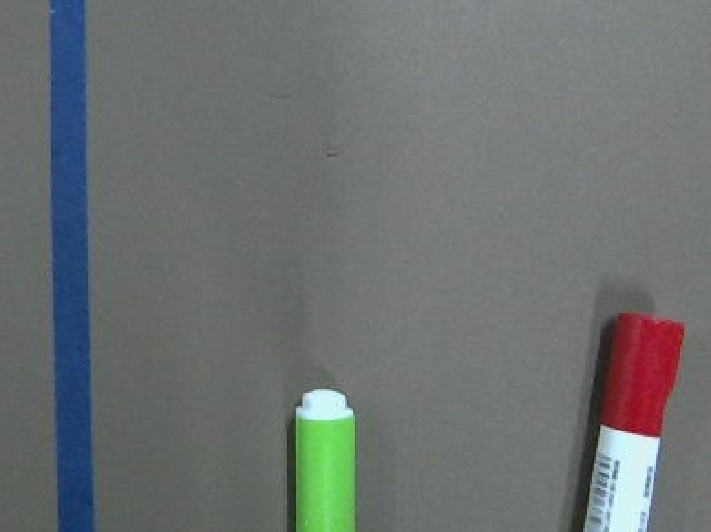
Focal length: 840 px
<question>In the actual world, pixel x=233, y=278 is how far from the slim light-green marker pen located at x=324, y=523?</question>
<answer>The straight-line distance between pixel x=233, y=278 and the slim light-green marker pen located at x=324, y=523 is 69 mm.</answer>
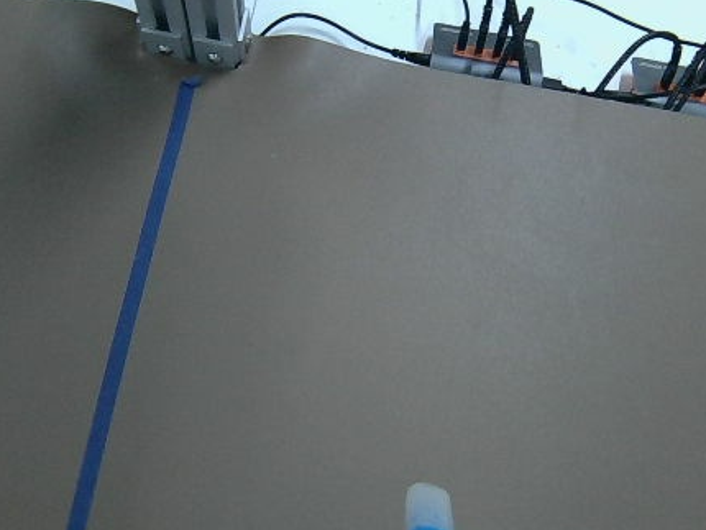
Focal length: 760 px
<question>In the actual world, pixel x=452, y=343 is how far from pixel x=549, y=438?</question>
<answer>The straight-line distance between pixel x=452, y=343 and pixel x=549, y=438 is 81 mm.</answer>
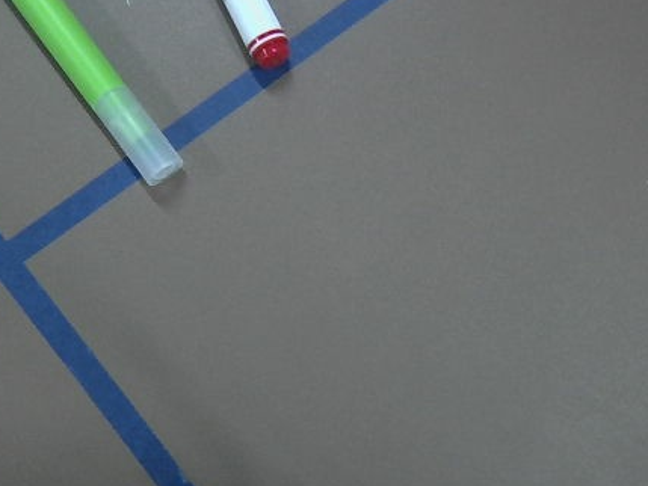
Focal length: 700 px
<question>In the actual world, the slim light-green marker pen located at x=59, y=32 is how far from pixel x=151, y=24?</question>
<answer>The straight-line distance between the slim light-green marker pen located at x=59, y=32 and pixel x=151, y=24 is 35 mm.</answer>
